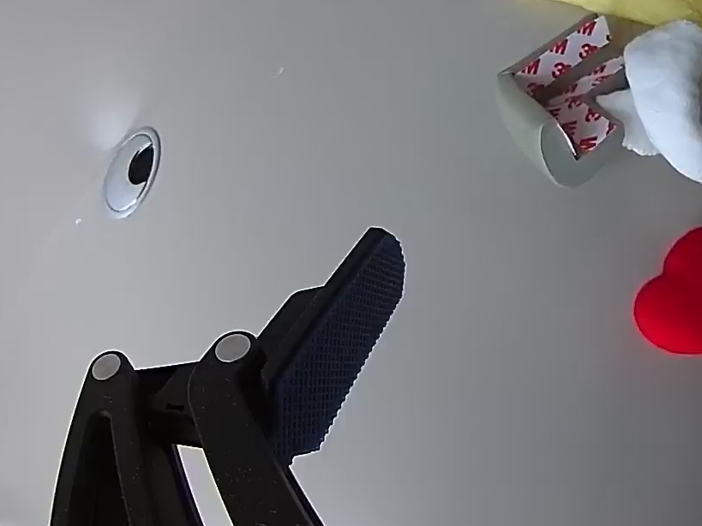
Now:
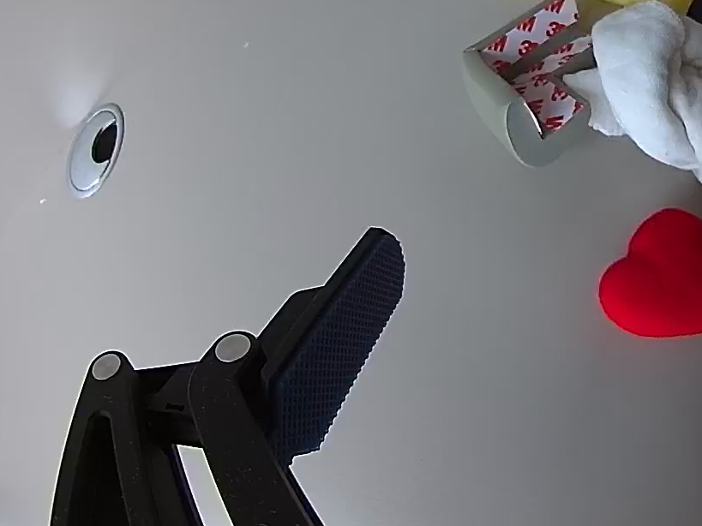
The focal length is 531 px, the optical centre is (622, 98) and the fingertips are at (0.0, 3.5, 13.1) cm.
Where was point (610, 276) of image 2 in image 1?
[643, 295]
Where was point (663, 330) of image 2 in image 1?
[697, 347]
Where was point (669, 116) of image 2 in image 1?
[701, 135]
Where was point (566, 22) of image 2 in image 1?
[598, 44]
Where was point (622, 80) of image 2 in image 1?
[654, 101]
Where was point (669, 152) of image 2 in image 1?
[701, 171]
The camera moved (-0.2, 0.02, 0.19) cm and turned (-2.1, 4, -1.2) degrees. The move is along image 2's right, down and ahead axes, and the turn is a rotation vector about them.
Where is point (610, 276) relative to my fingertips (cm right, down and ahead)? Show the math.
In image 1: (643, 295)
Lens distortion: small
With the camera's turn undone = (643, 295) rotated by (2.1, -4, 1.2) degrees = (602, 273)
Disparity in x = 602 - 610 = -8 px, too small to triangulate
Estimated depth ≈ 17.3 cm
Right of the camera ≈ -0.4 cm
Down from the camera ≈ 6.1 cm
From the fingertips = (right, down, depth) - fingertips = (-0.4, 6.1, 17.3) - (0.0, 3.5, 13.1) = (-0.4, 2.6, 4.2) cm
Between the fingers? no
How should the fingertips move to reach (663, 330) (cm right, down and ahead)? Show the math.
In image 1: (697, 347)
Lens distortion: too large to triangulate
Estimated depth ≈ 16.6 cm
Right of the camera ≈ 1.4 cm
Down from the camera ≈ 7.8 cm
From the fingertips = (right, down, depth) - fingertips = (1.4, 7.8, 16.6) - (0.0, 3.5, 13.1) = (1.4, 4.3, 3.5) cm
Between the fingers? no
